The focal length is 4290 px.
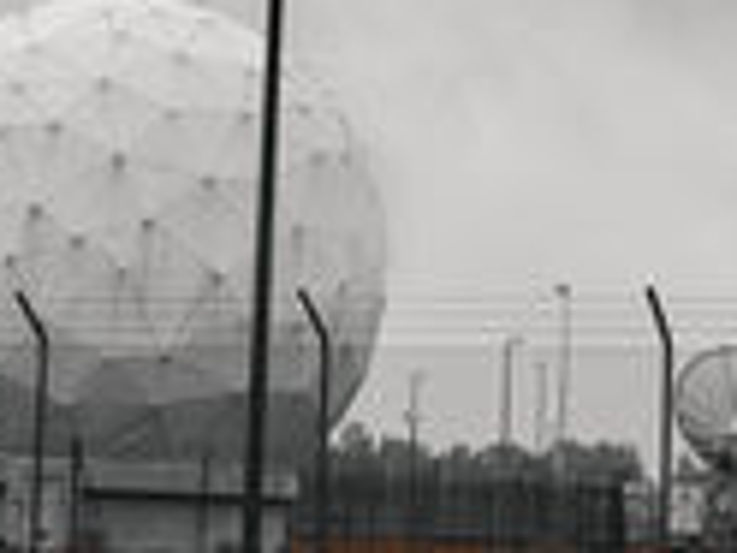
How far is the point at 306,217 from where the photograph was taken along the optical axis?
51.9m

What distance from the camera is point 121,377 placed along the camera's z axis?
50.3 m

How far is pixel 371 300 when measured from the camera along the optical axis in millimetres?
53488

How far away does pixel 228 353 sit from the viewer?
50094 mm

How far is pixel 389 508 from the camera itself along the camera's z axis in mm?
56746

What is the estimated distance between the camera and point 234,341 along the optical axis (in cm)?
5011

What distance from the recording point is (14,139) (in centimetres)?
5070

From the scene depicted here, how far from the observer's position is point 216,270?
50.0 meters
